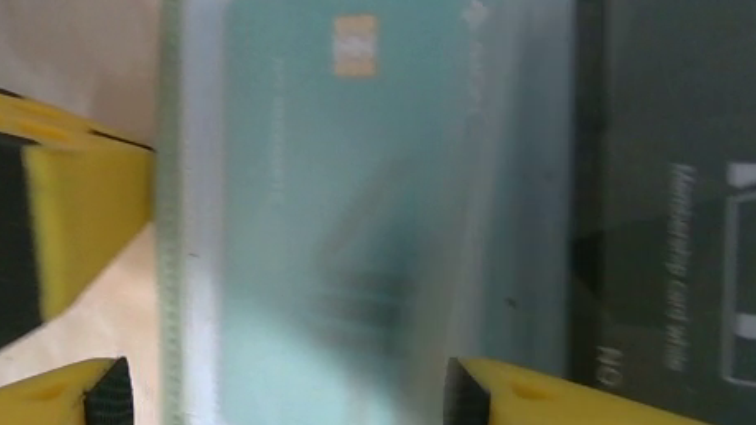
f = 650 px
The correct sideways move for the gripper to avoid the black credit card @ (x=697, y=221) is to the left.
Moving the teal credit card @ (x=335, y=221) over to the black credit card @ (x=697, y=221) requires a horizontal shift in the frame to the right.
